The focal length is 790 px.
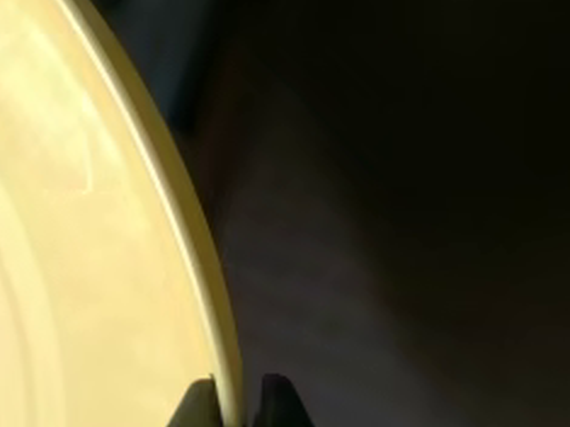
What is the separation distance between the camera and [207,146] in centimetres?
39.9

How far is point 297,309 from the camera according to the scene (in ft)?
1.15

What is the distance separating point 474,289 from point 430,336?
0.082 feet

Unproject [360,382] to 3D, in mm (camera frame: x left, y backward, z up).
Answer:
(-30, -327, -68)

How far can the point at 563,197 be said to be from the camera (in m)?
0.31

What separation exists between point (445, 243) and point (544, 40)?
9.3cm

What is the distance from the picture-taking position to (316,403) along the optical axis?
0.33 metres

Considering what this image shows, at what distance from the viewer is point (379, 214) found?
1.124 ft

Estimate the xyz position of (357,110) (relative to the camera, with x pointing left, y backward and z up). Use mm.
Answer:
(-33, -361, 48)

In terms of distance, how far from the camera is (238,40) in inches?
15.97

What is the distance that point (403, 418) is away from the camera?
315 mm

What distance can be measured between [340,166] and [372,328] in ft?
0.24

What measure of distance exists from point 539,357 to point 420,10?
0.16m

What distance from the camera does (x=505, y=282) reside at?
31.0cm

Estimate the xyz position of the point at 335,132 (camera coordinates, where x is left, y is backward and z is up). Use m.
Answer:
(-0.023, -0.364, 0.038)

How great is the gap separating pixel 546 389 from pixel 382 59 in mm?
158

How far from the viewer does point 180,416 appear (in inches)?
3.35
